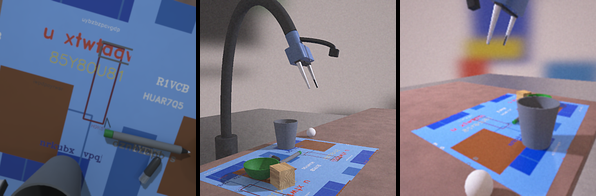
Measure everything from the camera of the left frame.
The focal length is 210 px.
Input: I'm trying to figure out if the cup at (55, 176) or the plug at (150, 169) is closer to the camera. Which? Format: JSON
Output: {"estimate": "cup"}
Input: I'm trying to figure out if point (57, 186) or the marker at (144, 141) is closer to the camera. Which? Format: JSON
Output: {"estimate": "point (57, 186)"}
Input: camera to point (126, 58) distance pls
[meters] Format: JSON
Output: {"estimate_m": 0.307}
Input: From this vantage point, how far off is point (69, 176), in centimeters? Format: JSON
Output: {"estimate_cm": 28.3}
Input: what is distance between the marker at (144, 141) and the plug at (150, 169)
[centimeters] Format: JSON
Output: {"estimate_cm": 4.8}
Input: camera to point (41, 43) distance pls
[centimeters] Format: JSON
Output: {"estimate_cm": 31.3}
